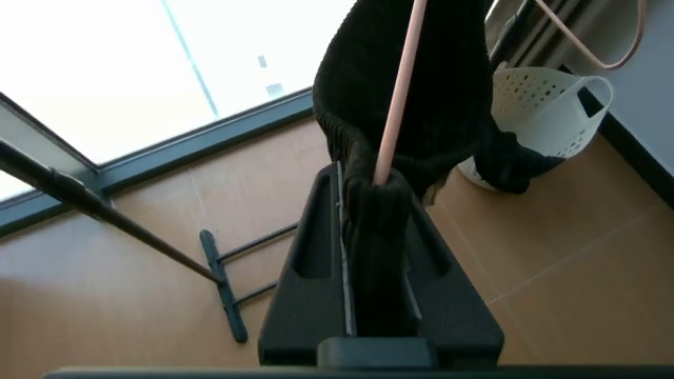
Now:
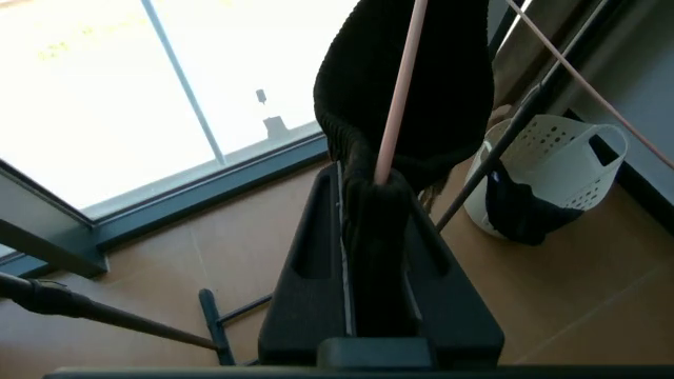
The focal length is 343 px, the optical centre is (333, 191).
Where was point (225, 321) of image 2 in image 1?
[225, 259]
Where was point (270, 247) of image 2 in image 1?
[267, 194]
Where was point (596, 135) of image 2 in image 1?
[584, 87]
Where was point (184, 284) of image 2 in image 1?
[186, 225]
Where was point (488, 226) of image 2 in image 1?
[476, 177]
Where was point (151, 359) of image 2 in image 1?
[157, 291]
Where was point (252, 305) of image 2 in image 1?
[251, 244]
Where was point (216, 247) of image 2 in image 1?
[216, 193]
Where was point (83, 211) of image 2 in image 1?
[89, 158]
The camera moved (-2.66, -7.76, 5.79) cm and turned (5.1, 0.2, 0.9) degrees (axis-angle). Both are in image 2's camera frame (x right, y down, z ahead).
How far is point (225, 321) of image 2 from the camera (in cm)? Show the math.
Match in image 1: (225, 259)
Lens distortion: small
With the camera's turn undone = (225, 259) rotated by (-5.1, -0.2, -0.9) degrees = (223, 293)
Disparity in y = 293 - 321 = -28 px
Pixels from centre = 293 - 191 = 102 px
Depth = (focal length · move down - pixels from centre · move ahead) / disparity = (343 · (-7.76) - 102 · 5.79) / (-28) = (-2661.68 - 590.58) / (-28) = -3252.26 / (-28) = 116.2 cm
